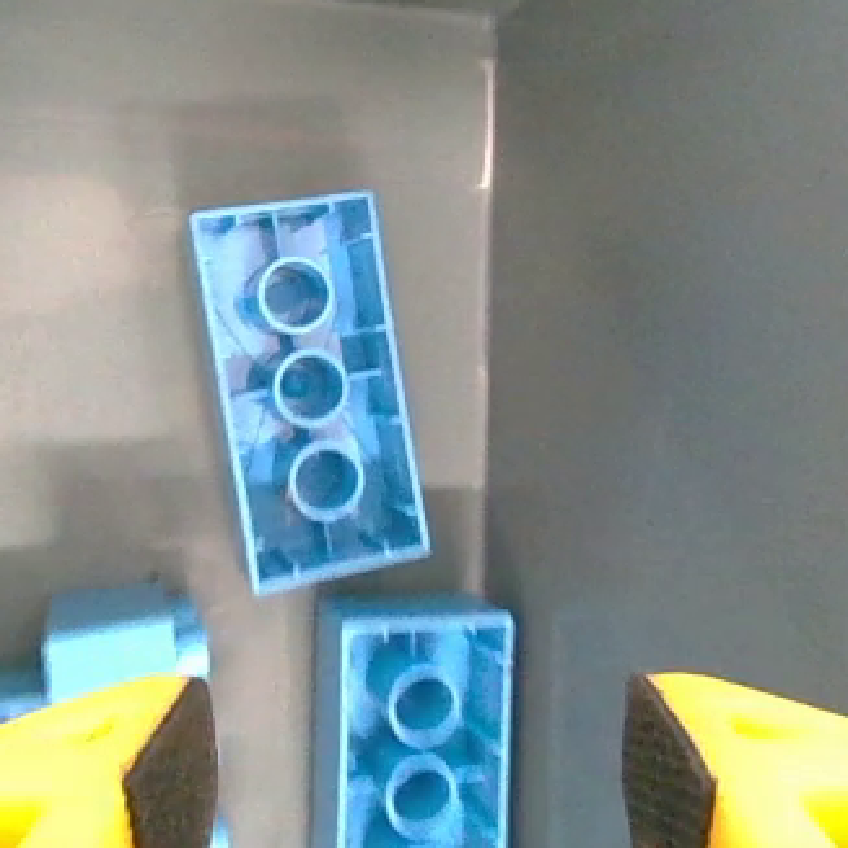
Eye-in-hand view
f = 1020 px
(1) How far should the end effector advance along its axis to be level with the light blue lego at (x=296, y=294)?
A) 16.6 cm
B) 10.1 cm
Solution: B)
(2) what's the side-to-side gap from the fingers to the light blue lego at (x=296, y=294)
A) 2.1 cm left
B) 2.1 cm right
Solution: A)
